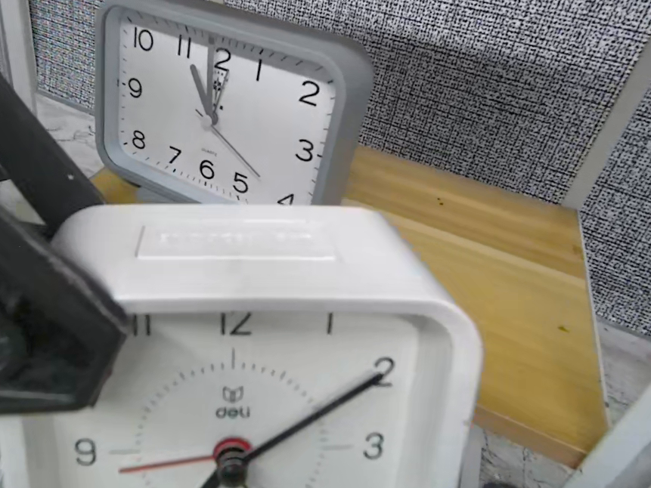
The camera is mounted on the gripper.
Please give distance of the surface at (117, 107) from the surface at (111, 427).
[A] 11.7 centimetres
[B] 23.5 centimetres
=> [B]
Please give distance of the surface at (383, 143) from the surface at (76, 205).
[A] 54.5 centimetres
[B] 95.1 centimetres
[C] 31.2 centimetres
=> [A]
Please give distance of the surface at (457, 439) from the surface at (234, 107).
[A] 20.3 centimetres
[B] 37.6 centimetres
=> [A]
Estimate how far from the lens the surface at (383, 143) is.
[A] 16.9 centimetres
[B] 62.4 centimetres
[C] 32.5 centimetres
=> [B]
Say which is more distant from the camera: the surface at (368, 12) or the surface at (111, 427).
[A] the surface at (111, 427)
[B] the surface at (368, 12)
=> [B]
